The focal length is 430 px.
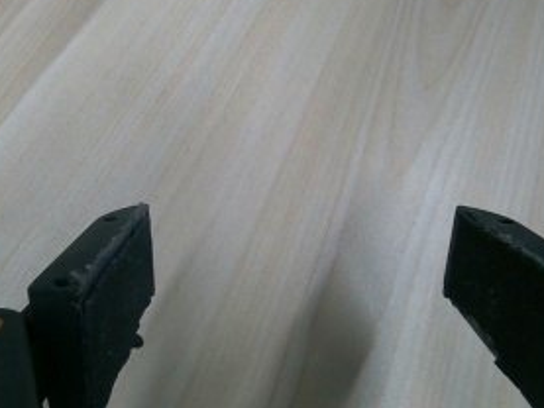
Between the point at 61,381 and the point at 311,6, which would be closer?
the point at 61,381

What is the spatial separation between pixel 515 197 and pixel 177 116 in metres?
0.120

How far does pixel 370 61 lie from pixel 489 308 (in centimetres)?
10.6

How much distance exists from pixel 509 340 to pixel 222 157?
0.302ft

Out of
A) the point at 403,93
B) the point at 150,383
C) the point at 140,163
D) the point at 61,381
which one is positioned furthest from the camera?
the point at 403,93

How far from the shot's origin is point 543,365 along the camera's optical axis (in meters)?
0.070

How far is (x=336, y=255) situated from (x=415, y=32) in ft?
0.323

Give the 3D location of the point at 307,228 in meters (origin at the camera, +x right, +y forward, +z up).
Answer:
(0.011, 0.133, -0.008)

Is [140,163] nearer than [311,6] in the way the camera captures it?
Yes

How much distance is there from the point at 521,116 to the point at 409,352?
0.333 ft

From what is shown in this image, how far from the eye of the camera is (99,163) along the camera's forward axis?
129 millimetres

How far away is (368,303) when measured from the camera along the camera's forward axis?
12.9cm

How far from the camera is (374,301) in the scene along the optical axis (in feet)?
0.423

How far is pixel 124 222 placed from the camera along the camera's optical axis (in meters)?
0.083

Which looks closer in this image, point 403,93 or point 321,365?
point 321,365

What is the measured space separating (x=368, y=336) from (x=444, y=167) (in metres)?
0.065

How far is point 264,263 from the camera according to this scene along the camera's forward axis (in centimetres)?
12.7

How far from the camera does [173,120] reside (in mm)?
138

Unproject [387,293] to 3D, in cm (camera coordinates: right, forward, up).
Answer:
(3.5, 13.1, -2.7)

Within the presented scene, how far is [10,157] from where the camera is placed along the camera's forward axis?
0.409 feet

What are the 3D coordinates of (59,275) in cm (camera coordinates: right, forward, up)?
(-3.3, 6.5, -1.1)

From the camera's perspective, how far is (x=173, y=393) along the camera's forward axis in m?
0.111

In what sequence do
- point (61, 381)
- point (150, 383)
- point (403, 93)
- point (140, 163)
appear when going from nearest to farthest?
point (61, 381) → point (150, 383) → point (140, 163) → point (403, 93)
